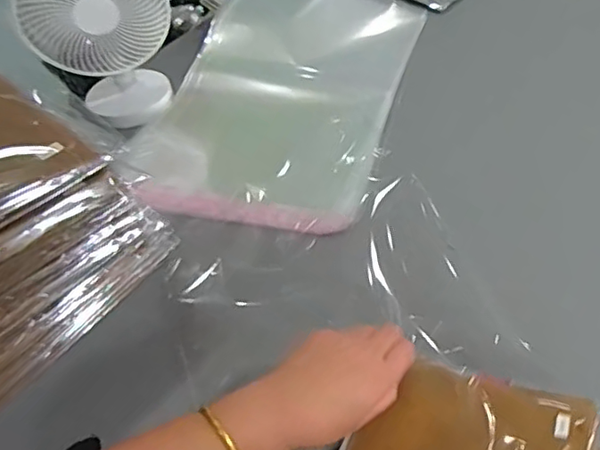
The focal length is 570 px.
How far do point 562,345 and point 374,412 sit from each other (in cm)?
67.4

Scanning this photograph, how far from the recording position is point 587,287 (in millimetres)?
989

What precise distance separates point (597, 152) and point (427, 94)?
336 mm

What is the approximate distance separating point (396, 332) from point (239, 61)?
2.055ft

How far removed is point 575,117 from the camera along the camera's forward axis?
974 mm

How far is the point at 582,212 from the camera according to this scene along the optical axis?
984 mm

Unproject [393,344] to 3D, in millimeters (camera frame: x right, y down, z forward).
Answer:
(83, 103, 495)

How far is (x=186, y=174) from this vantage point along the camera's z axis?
845 mm

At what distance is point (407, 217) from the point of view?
0.677 meters

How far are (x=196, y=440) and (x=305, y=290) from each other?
0.275 m

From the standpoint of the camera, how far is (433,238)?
0.687 meters

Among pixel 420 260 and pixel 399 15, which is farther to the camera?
pixel 399 15

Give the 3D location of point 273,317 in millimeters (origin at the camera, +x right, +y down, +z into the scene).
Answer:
(-25, 104, 674)

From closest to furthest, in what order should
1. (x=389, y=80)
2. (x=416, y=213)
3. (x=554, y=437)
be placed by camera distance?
1. (x=554, y=437)
2. (x=416, y=213)
3. (x=389, y=80)

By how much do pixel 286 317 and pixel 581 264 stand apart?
0.618 meters

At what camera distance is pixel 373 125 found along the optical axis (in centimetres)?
84.9

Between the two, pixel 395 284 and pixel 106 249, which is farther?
pixel 395 284

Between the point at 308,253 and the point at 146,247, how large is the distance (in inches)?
7.19

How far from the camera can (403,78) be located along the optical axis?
92.6cm

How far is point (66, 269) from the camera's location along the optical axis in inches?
23.03

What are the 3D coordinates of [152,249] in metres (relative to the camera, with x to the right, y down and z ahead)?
(-0.162, 0.027, 0.705)

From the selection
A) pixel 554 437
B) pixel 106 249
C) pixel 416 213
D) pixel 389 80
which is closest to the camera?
pixel 554 437

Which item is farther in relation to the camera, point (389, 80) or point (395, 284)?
point (389, 80)
